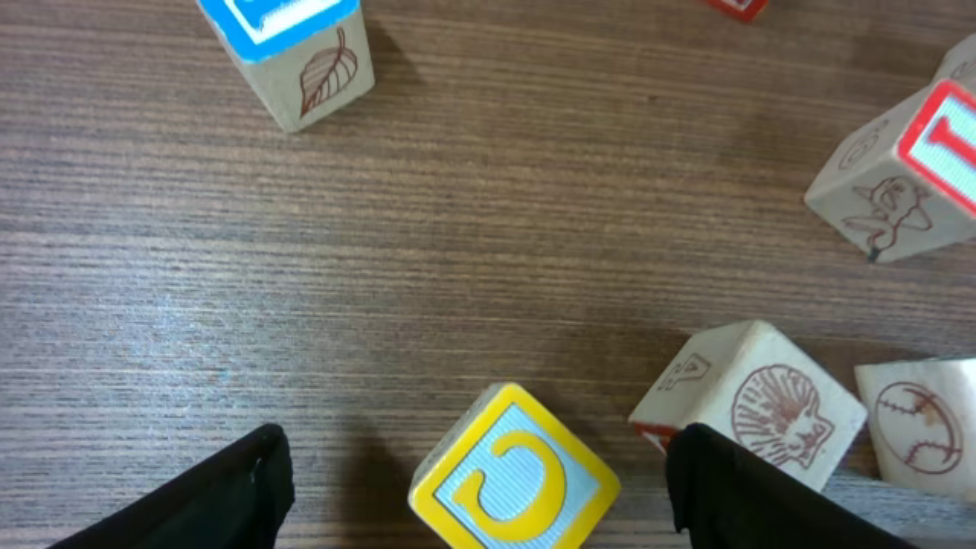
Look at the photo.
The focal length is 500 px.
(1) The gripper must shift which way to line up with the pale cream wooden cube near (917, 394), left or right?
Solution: right
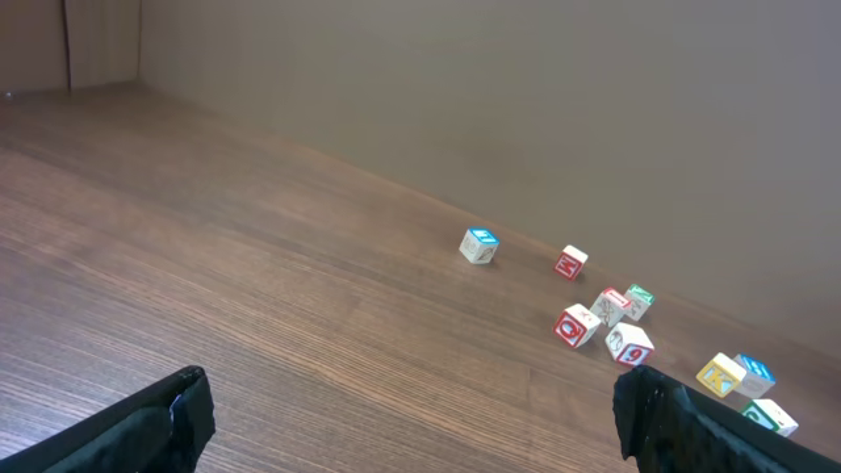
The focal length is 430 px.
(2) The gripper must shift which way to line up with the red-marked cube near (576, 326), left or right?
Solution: right
